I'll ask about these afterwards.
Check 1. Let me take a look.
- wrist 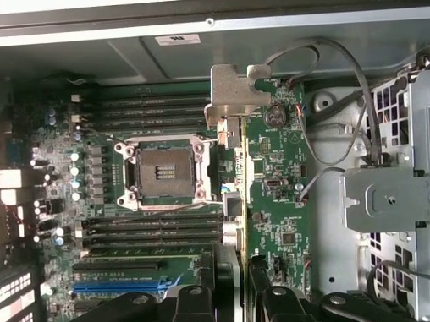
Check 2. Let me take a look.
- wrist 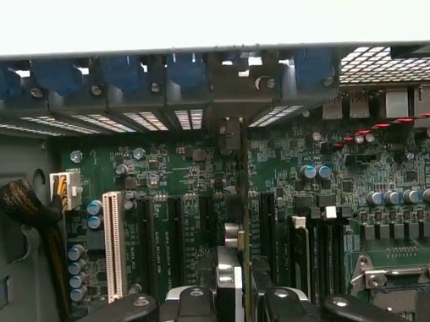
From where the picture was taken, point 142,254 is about 22 cm away.
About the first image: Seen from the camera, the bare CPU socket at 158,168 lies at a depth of 34 cm.
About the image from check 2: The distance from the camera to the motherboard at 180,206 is 22 cm.
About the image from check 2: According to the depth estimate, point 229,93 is 12 cm from the camera.
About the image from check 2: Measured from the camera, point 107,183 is 22 cm away.
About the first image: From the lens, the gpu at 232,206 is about 15 cm away.
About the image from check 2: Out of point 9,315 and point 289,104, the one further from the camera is point 9,315.
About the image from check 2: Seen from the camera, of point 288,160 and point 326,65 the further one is point 288,160.
